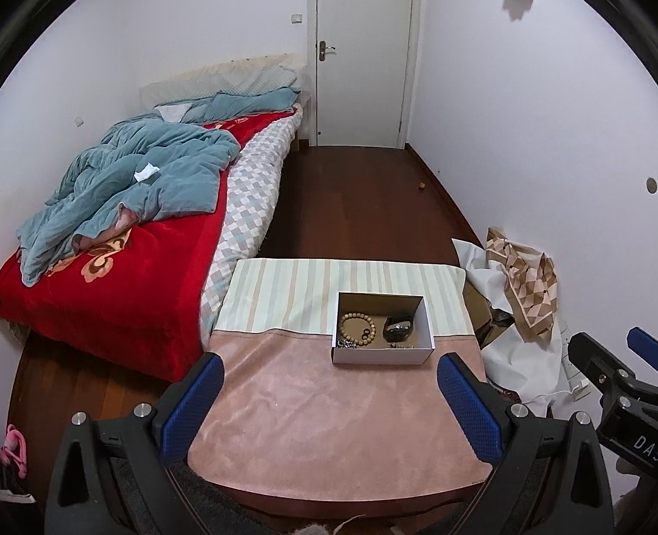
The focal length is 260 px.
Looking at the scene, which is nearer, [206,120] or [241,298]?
[241,298]

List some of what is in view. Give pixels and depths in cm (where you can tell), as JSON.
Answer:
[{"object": "wooden bead bracelet", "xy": [357, 328]}, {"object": "small open cardboard box", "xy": [383, 356], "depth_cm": 44.4}, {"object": "black watch", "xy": [397, 328], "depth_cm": 52.2}, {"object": "bed", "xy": [113, 261], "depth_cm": 57.0}, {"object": "white door", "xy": [362, 63], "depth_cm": 174.3}, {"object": "cloth-covered table", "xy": [327, 407], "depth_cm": 41.3}]

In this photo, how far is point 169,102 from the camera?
1.70 m

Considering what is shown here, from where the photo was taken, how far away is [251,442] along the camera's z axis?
1.179 ft

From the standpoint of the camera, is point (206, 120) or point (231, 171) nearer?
point (231, 171)

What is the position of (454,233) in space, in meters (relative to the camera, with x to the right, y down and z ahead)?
(0.769, -0.213, 1.482)

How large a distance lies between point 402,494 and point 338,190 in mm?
1708

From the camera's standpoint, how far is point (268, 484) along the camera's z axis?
309 mm

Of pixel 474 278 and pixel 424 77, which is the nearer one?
pixel 474 278

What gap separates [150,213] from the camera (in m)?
0.69

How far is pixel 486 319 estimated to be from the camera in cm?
83.3

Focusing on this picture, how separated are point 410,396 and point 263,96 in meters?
2.09

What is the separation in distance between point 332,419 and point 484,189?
135.3 centimetres

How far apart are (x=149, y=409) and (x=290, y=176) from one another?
197.8cm

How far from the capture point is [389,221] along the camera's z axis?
1523 millimetres

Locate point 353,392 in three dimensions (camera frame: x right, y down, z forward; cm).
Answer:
(4.4, 22.4, 43.3)

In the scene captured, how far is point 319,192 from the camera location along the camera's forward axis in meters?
1.73

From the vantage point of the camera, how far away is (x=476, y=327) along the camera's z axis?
87.4 cm
